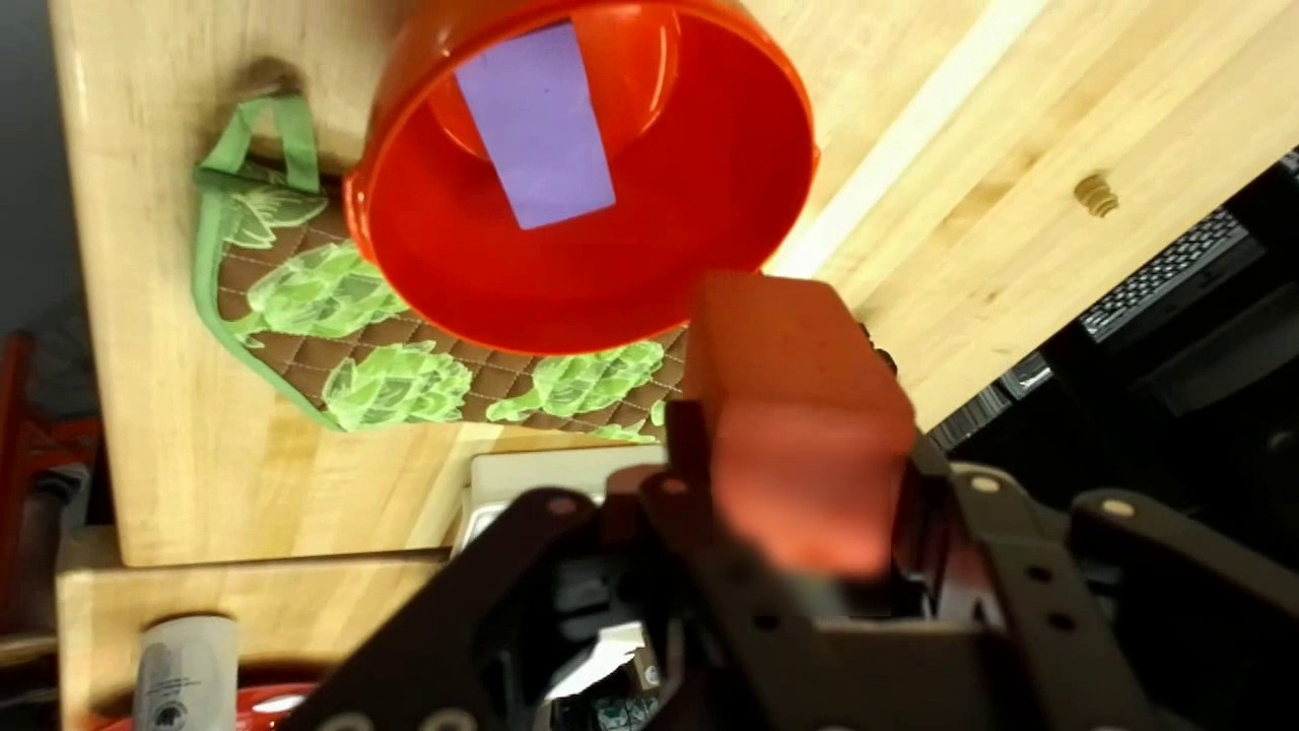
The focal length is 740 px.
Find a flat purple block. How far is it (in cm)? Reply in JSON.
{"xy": [539, 126], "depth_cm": 24.2}
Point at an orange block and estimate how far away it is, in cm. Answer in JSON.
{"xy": [803, 396], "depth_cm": 14.4}
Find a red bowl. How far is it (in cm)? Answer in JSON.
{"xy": [701, 212], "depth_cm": 26.6}
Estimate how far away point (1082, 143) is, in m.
0.37
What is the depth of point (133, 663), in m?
0.56
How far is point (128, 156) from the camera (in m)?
0.25
